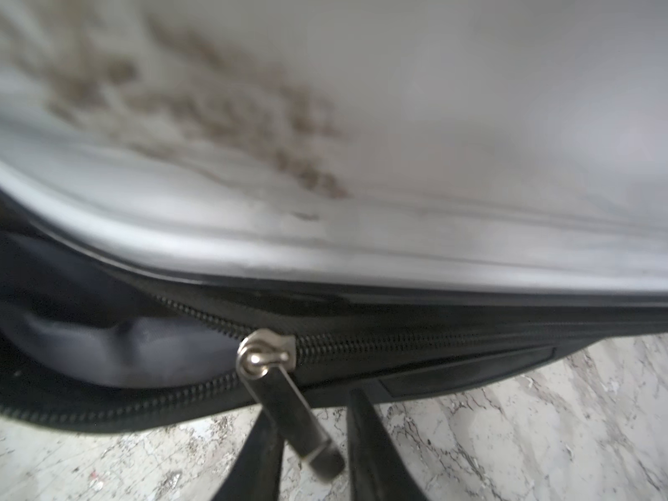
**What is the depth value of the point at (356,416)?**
roughly 8.5 cm

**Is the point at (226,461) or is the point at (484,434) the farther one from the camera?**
the point at (484,434)

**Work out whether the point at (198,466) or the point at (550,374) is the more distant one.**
the point at (550,374)

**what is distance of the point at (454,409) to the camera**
roughly 23.4 cm

